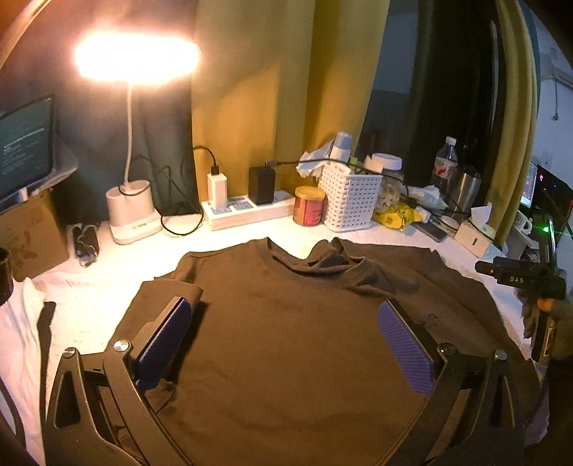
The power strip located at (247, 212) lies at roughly 15.0 inches from the camera.
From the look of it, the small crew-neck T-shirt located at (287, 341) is 8.1 inches from the camera.
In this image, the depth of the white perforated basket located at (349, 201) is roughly 14.4 inches.
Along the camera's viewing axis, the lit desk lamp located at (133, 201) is 12.2 inches out.
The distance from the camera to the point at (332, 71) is 11.8 inches.
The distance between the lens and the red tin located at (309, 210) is 15.3 inches.
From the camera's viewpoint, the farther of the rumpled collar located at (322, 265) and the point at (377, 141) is the point at (377, 141).
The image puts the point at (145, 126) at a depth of 10.8 inches.
